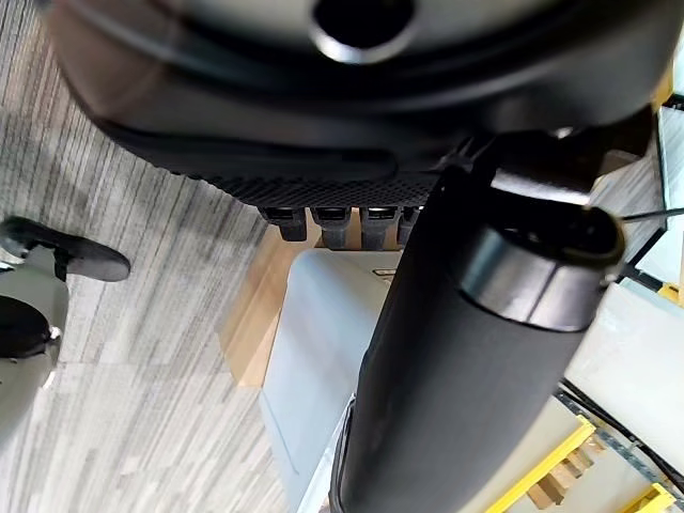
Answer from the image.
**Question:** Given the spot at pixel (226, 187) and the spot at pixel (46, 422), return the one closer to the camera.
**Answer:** spot at pixel (226, 187)

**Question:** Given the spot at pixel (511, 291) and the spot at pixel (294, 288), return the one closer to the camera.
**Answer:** spot at pixel (511, 291)

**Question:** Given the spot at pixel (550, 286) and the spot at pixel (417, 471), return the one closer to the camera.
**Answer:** spot at pixel (550, 286)

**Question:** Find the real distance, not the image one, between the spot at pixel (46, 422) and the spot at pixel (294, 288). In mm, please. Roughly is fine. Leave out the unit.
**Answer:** 684

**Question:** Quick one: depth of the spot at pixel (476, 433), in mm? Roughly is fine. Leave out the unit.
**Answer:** 65

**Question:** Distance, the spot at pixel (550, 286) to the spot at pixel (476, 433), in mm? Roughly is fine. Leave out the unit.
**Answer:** 34

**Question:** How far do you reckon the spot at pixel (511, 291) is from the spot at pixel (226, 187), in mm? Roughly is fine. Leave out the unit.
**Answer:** 67

